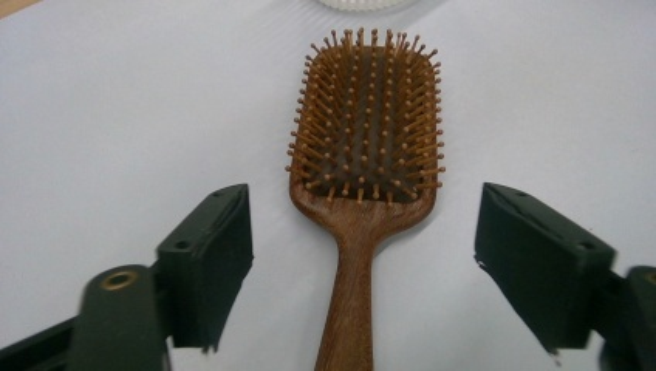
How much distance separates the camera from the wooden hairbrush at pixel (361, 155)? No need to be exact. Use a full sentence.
Measured from the camera, the wooden hairbrush at pixel (361, 155) is 180mm away.
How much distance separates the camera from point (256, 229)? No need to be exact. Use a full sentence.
Measured from the camera, point (256, 229) is 191mm away.
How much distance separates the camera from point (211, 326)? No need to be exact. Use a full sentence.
Measured from the camera, point (211, 326) is 70mm away.
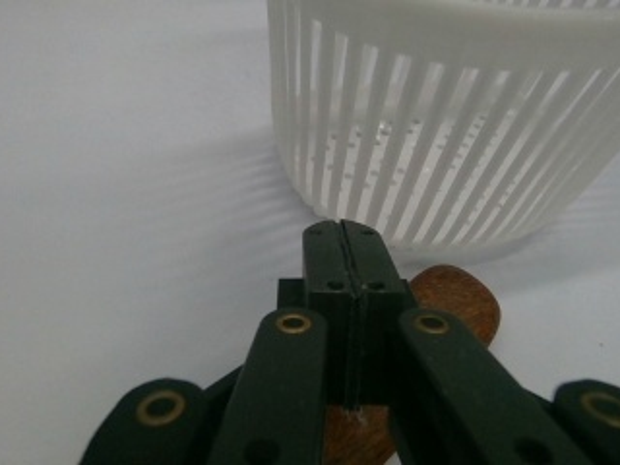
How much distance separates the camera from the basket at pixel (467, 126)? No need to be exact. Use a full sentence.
Measured from the camera, the basket at pixel (467, 126) is 107mm away.
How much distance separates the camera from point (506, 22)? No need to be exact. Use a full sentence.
Measured from the camera, point (506, 22) is 84mm away.
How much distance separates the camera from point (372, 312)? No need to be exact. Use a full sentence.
Measured from the camera, point (372, 312) is 76mm away.
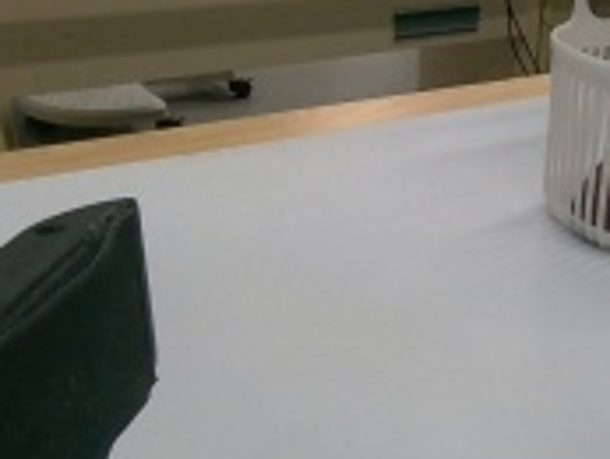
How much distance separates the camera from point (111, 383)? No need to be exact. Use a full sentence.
Measured from the camera, point (111, 383) is 87mm away.
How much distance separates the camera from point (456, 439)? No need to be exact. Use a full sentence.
Measured from the camera, point (456, 439) is 253mm away.
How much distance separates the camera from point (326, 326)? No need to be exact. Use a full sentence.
Measured from the camera, point (326, 326) is 312mm away.
